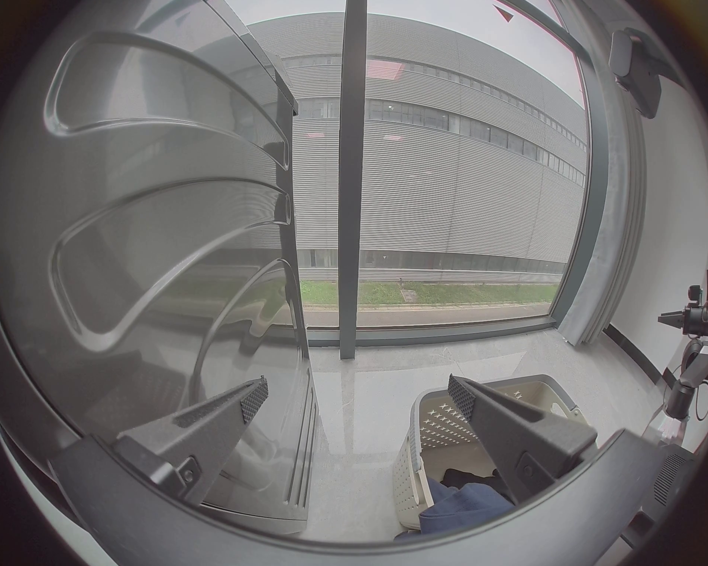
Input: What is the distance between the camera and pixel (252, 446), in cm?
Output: The camera is separated from pixel (252, 446) by 14.3 centimetres.
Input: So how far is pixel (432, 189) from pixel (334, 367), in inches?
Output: Straight-line distance, pixel (432, 189) to pixel (334, 367): 32.9 inches.
